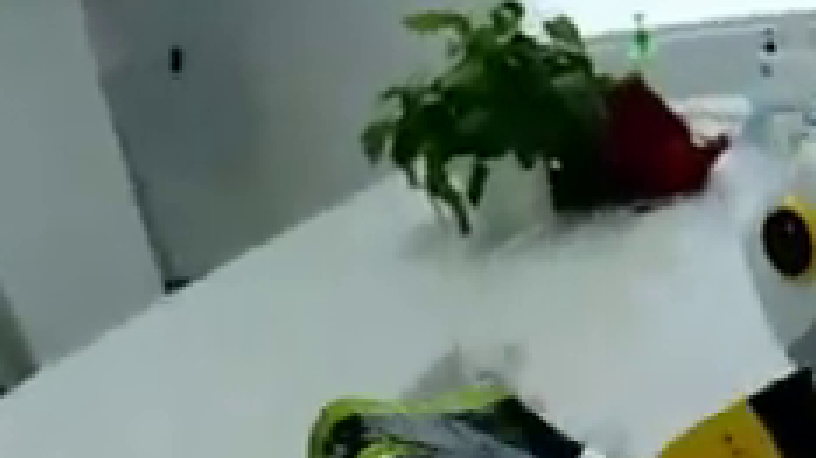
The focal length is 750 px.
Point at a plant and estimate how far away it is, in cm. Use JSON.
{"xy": [520, 92], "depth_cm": 102.0}
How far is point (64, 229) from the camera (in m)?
2.647
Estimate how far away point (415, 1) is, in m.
2.683
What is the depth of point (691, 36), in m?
2.365
